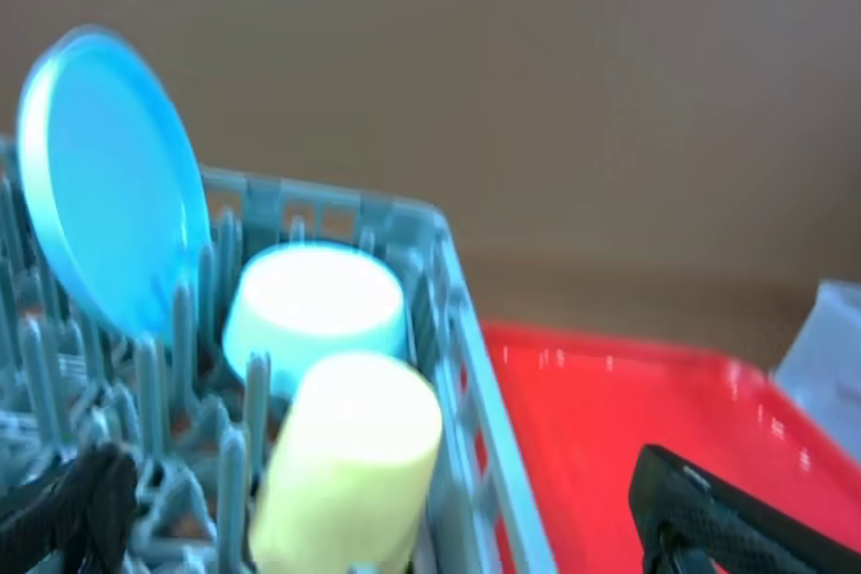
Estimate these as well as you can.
What distance separates the blue plate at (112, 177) from the camera in metres? Number only.
=> 0.31
How distant is the cup at (316, 308) from the gripper fingertips in metres? Number only.
=> 0.20
gripper to the blue plate: go left or go right?
=> left
